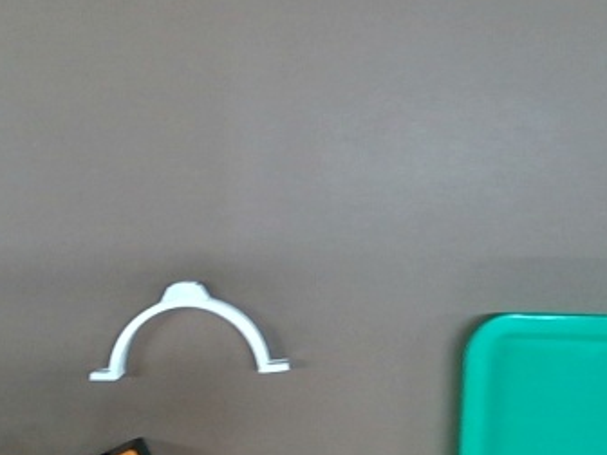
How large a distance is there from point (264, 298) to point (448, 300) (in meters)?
0.144

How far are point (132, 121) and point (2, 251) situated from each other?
0.474ft

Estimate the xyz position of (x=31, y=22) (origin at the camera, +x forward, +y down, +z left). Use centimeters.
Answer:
(54.3, -15.5, 20.6)

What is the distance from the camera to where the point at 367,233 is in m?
0.543

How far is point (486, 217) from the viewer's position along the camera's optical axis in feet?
1.776

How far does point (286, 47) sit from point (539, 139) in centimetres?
20.6

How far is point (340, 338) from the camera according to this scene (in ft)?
1.791

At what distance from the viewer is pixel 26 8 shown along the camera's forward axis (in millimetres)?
543

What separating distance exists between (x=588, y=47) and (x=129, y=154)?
36.0 cm

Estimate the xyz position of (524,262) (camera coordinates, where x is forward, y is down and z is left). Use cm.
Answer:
(54.2, 2.8, -17.3)

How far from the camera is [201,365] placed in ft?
1.799

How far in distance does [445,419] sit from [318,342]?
0.119 meters

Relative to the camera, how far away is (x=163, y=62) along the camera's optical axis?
542mm

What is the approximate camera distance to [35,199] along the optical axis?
547mm

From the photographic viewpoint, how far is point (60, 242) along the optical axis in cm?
54.7

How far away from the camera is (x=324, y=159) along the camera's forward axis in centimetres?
54.2

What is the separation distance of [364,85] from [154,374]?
27.8cm

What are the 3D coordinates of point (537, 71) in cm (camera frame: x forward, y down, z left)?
(53.8, -11.9, -17.8)
